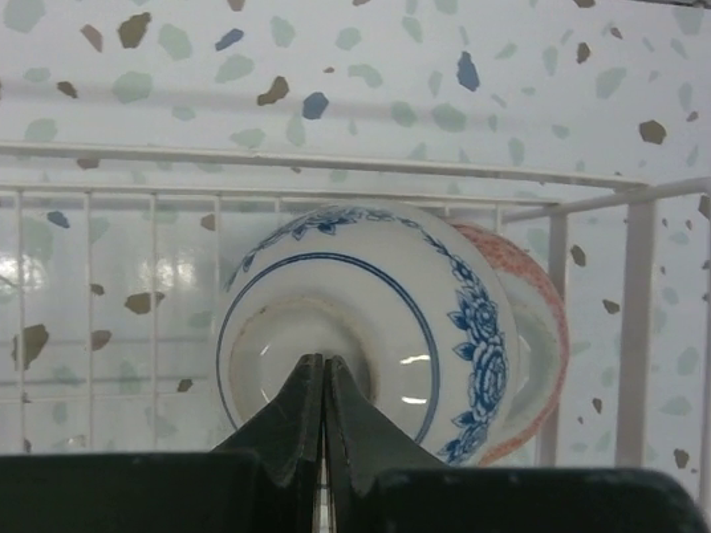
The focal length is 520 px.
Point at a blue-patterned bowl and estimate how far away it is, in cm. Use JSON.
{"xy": [377, 284], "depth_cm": 15.0}
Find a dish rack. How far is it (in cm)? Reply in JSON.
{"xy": [630, 194], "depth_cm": 19.6}
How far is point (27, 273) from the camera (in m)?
0.252
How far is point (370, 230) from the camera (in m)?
0.159
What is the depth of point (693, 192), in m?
0.169
